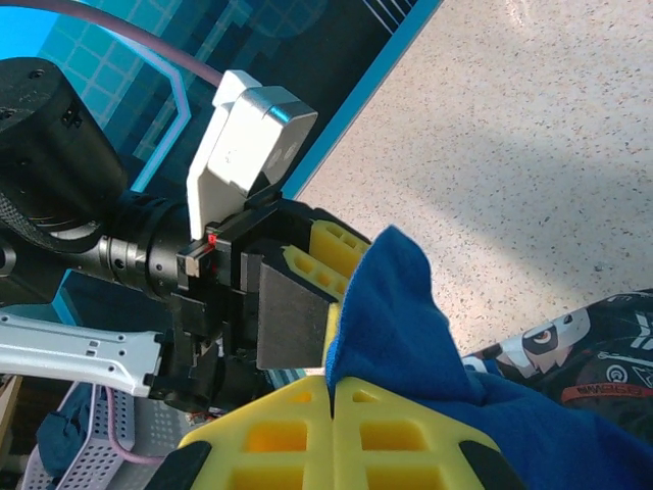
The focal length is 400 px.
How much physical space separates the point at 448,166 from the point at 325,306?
0.352 meters

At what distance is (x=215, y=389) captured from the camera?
474mm

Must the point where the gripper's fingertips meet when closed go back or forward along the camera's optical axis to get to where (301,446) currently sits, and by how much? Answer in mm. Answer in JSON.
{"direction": "back", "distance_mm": 22}

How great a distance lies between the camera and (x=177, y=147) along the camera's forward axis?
2.172 ft

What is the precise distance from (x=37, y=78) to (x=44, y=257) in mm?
102

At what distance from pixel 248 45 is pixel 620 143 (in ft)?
1.753

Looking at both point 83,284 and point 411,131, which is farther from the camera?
point 83,284

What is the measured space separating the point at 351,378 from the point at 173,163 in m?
0.665

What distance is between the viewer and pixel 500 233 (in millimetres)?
382

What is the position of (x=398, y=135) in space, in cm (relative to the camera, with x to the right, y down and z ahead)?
(9.9, -16.0, 56.2)

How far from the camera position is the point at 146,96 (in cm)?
61.1

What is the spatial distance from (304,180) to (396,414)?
2.182ft

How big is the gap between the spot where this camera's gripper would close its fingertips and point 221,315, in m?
0.110

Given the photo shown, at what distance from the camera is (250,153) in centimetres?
17.2

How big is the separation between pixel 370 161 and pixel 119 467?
67.2cm

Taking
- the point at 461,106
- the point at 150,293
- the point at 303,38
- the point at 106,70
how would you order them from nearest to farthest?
the point at 150,293 < the point at 461,106 < the point at 106,70 < the point at 303,38

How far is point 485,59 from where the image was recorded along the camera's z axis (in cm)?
50.1

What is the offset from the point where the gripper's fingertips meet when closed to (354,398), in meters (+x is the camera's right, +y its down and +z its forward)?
(0.004, -0.005, -0.013)

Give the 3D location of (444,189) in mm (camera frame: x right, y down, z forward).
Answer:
(133, -68, 457)

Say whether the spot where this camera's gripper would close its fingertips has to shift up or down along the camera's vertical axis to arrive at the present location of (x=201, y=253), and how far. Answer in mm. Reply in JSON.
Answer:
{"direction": "up", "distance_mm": 33}

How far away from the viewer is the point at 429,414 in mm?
71

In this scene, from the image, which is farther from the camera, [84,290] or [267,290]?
[84,290]

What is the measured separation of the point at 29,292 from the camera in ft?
0.737

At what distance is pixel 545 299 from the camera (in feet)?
1.070

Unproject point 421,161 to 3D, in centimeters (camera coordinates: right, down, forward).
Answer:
(11.8, -11.0, 50.4)

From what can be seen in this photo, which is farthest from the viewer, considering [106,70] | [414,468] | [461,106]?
[106,70]
